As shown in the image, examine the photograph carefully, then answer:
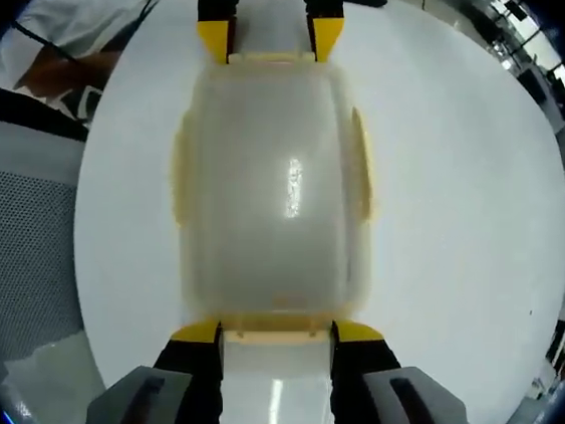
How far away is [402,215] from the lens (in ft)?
0.416

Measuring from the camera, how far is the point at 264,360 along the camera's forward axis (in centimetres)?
11.5

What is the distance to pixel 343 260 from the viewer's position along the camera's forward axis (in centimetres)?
12.2

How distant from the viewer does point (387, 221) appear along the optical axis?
126mm

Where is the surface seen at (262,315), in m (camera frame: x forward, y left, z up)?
(0.114, 0.012, -0.061)

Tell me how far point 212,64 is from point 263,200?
12.2 cm

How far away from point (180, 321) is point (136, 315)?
0.127ft

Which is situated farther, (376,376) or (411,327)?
(411,327)

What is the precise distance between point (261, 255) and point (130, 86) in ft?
0.625

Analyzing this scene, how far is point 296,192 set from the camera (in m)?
0.125

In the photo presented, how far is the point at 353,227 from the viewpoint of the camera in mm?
124

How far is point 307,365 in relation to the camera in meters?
0.115

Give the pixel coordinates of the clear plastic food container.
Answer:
(270, 189)

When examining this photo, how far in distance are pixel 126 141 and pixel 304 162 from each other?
0.450 ft

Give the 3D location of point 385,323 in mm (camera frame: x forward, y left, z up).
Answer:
(119, -72, -76)

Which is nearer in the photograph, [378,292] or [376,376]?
[376,376]

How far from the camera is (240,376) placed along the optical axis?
0.113m
